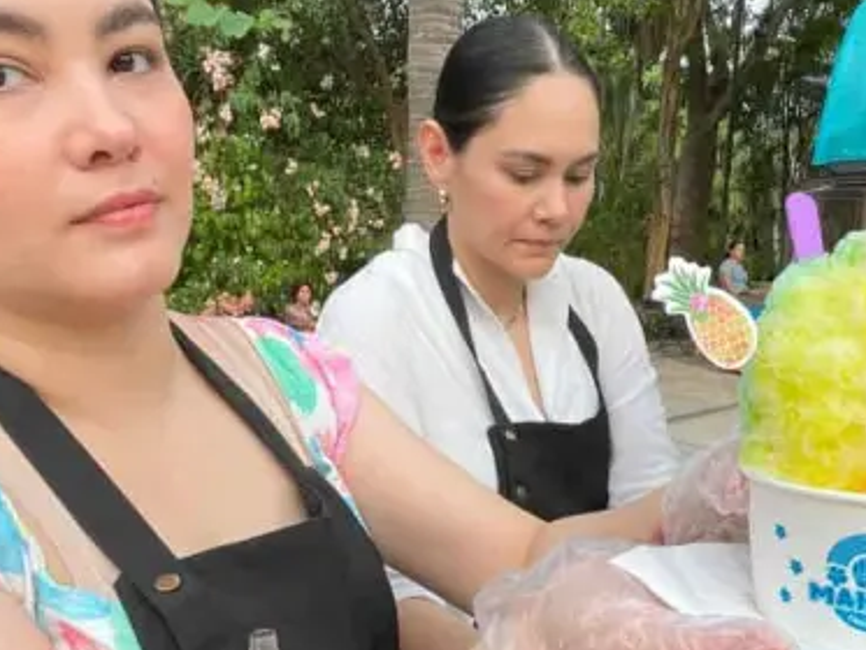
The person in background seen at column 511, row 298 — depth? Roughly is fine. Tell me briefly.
Close to 131 cm.
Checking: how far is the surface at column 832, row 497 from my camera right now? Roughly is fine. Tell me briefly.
Close to 58 cm.
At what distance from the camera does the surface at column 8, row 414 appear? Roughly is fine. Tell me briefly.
Close to 64 cm.
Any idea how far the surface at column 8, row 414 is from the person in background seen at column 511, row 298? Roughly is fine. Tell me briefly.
~74 cm
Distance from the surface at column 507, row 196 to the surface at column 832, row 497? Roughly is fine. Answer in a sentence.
I'd say 71 cm.
